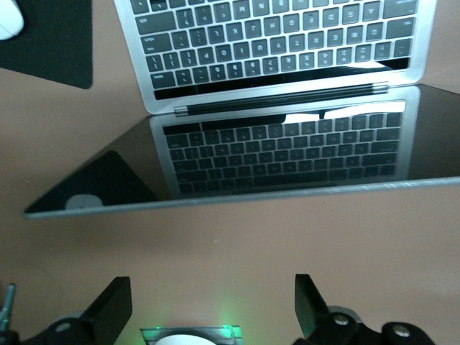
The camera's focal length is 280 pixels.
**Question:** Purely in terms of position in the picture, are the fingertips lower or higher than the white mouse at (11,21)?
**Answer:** The fingertips are lower in the picture.

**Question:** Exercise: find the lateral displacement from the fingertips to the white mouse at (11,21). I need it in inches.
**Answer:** That's 8.4in left.

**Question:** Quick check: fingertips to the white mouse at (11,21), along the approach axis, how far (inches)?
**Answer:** About 5.3in.

